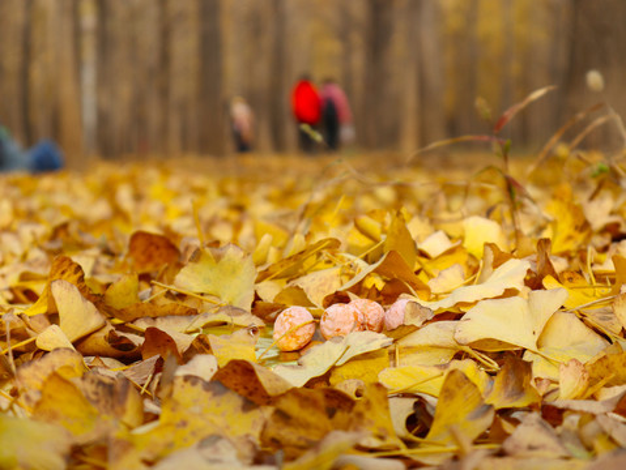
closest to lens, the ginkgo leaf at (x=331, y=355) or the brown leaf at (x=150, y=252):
ginkgo leaf
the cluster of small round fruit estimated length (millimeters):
77
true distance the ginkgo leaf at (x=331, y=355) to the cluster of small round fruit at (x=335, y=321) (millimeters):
56
